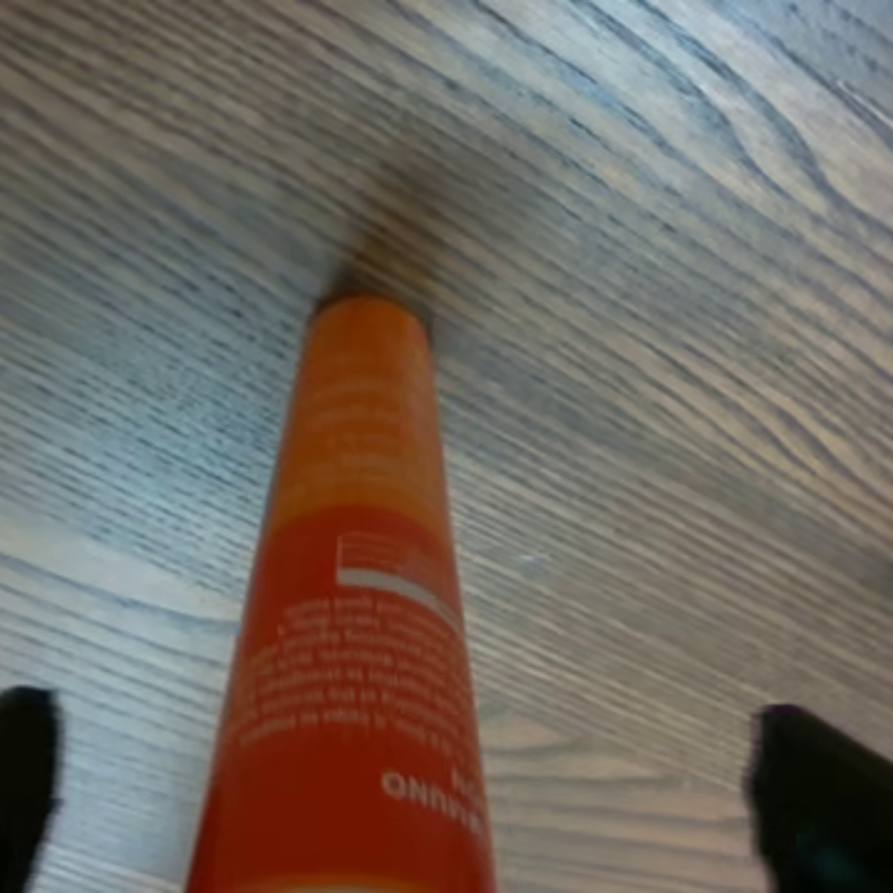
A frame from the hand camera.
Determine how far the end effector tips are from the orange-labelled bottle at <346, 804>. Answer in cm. 3.2 cm
